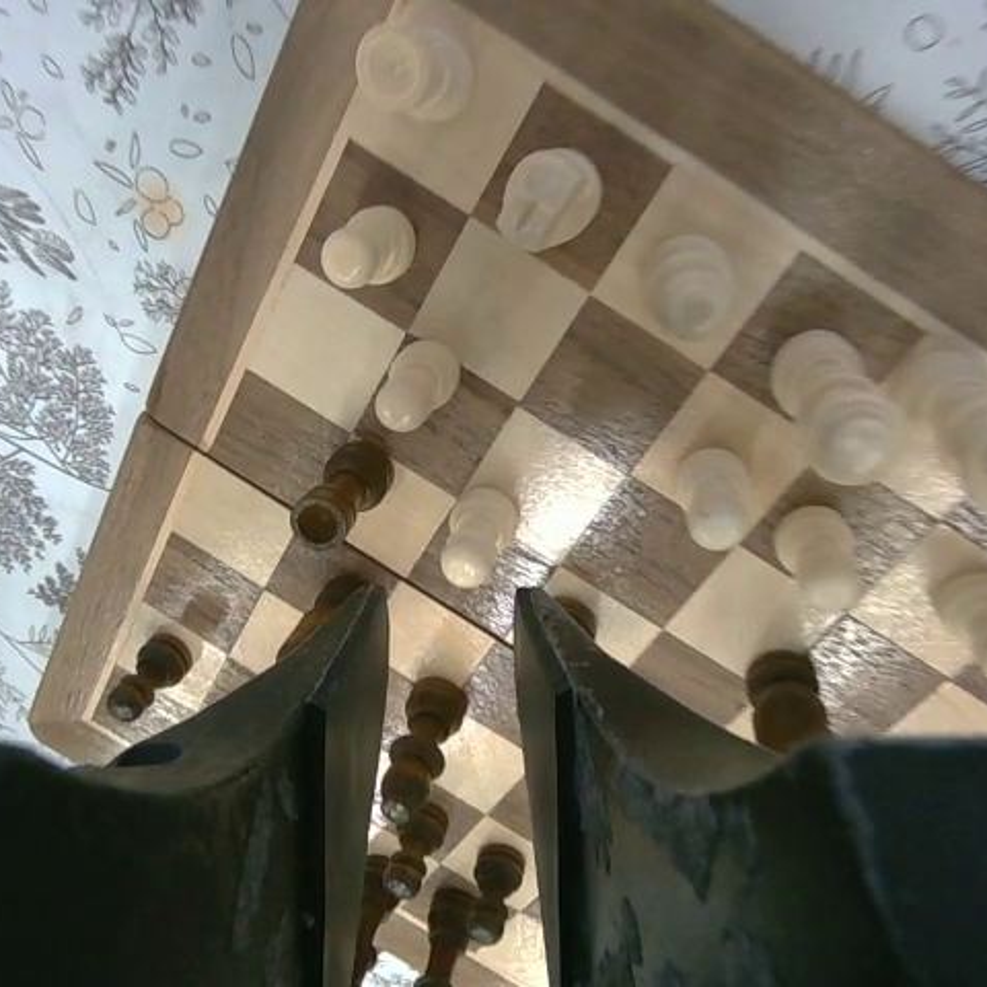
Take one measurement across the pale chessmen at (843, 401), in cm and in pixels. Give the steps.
True size: about 1.4 cm
Opposite edges: (800, 431), (871, 382)
Size in the image = sqrt((871 - 800)^2 + (431 - 382)^2) = 86 px
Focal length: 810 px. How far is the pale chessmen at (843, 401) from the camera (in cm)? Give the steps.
Distance = focal length * true size / size in the image = 810 * 1.4 / 86 = 13.2 cm
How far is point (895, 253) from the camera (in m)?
0.157
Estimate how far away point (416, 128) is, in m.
0.167
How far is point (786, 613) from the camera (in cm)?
19.4
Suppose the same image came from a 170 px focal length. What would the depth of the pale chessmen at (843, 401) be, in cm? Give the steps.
Distance = focal length * true size / size in the image = 170 * 1.4 / 86 = 2.8 cm
